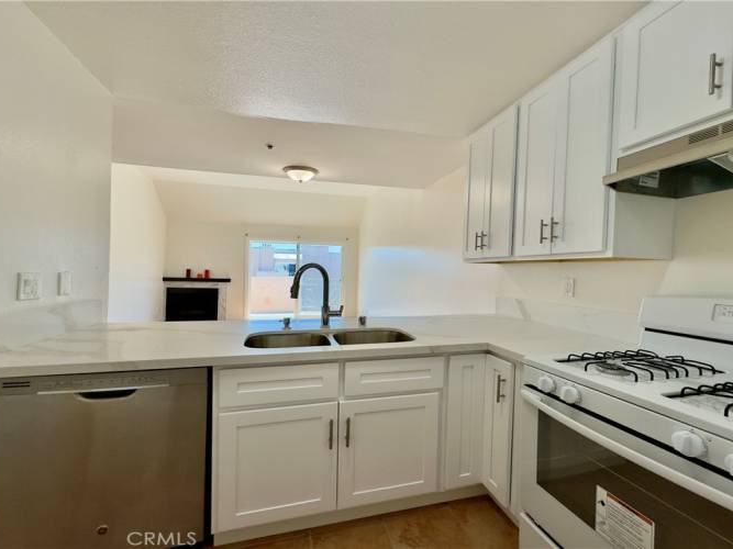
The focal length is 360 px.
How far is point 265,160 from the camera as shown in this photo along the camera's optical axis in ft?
10.8

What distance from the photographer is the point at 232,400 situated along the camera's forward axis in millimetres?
1479

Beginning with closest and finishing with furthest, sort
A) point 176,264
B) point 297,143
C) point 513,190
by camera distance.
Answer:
point 513,190, point 297,143, point 176,264

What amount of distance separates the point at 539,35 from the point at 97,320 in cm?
256

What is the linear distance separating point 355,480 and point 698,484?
128cm

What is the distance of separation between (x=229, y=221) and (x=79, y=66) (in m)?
5.24

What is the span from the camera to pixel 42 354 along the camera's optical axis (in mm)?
1388

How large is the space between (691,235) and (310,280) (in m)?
6.46

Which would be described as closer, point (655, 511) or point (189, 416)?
point (655, 511)

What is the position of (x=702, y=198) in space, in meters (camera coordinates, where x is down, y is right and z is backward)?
(-0.31, 1.37, -1.37)

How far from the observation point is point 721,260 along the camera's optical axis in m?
1.29

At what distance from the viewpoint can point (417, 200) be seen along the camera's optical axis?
424 cm

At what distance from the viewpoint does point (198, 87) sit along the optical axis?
6.47ft

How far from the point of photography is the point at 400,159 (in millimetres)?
3066

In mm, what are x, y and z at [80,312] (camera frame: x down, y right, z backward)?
(188, -1408, -1894)

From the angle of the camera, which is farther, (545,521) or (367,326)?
(367,326)

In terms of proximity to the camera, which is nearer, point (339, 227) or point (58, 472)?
point (58, 472)

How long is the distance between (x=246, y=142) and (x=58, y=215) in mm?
1395

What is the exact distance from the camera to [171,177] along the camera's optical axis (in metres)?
5.75

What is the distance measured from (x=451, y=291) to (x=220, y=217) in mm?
5030

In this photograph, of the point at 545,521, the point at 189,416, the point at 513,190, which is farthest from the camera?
the point at 513,190

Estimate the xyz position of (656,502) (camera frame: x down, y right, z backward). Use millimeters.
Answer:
(577, 736, -866)

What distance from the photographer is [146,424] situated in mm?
1410
